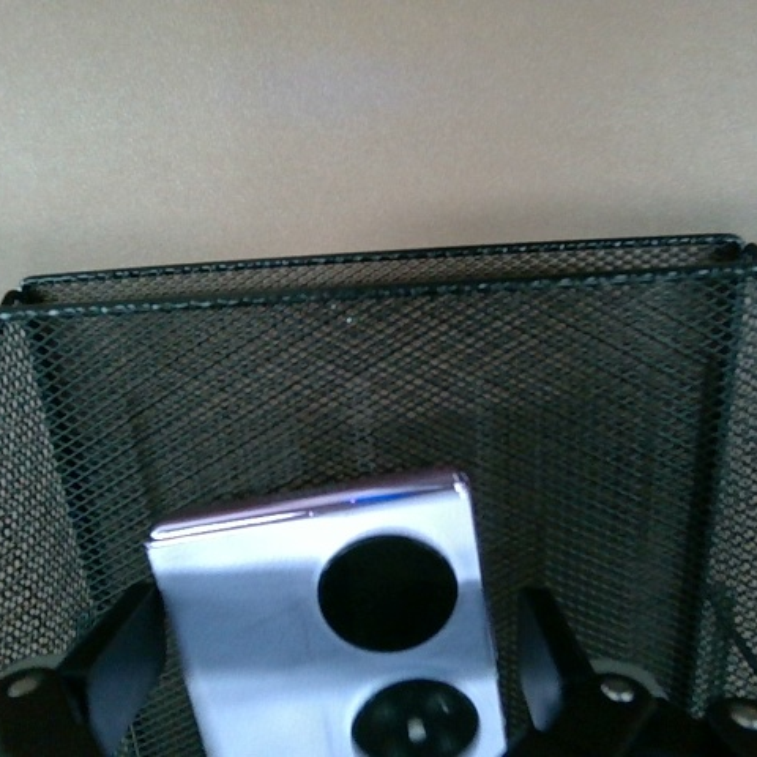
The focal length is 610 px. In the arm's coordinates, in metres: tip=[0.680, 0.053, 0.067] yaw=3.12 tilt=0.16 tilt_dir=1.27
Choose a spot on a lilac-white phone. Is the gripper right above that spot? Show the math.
Lilac-white phone: pixel (322, 633)
Going straight down, the gripper lands at: (347, 603)
Gap right in the picture ≈ -0.003 m
Gap up in the picture ≈ 0.009 m (measured parallel to the ground, though from here the point appears below the landing spot)
Picture right, in the arm's axes = (cos(yaw), sin(yaw)) = (cos(3.12), sin(3.12)) = (-1.000, 0.022)
Picture up, in the arm's axes = (-sin(yaw), cos(yaw)) = (-0.022, -1.000)
Move = gap right × picture right + gap up × picture up = -0.003 × (-1.000, 0.022) + 0.009 × (-0.022, -1.000) = (0.003, -0.009) m
Goal = tip + move = (0.680, 0.053) + (0.003, -0.009) = (0.683, 0.044) m
Distance to move = √(0.003² + (-0.009)²) = 0.009 m
Lined up (within 0.02 m)? 0.009 < 0.02, so yes
